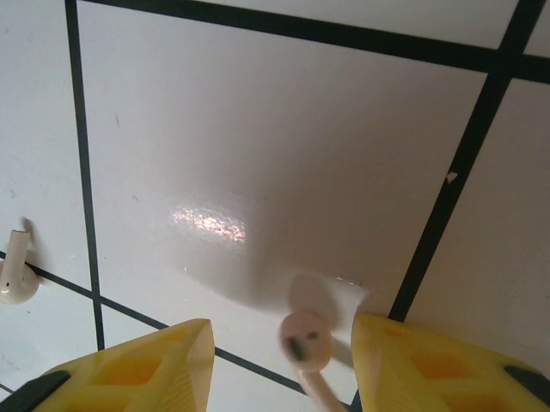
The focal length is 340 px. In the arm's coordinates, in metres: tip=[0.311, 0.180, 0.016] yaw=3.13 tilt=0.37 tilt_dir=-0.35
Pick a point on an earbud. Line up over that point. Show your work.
Earbud: at (304, 342)
Going straight down, the gripper lands at: (288, 322)
Offset right in the picture ≈ 0.005 m
Offset up in the picture ≈ -0.005 m
Picture right, in the arm's axes = (cos(yaw), sin(yaw)) = (cos(3.13), sin(3.13)) = (-1.000, 0.012)
Picture up, in the arm's axes = (-sin(yaw), cos(yaw)) = (-0.012, -1.000)
Move = offset right * picture right + offset up * picture up = 0.005 * (-1.000, 0.012) + (-0.005) * (-0.012, -1.000) = (-0.005, 0.005) m
New position = tip + move = (0.311, 0.180) + (-0.005, 0.005) = (0.306, 0.185) m
Length of the move = sqrt((-0.005)^2 + 0.005^2) = 0.007 m
Already lined up (within 0.02 m)? 0.007 < 0.02, so yes
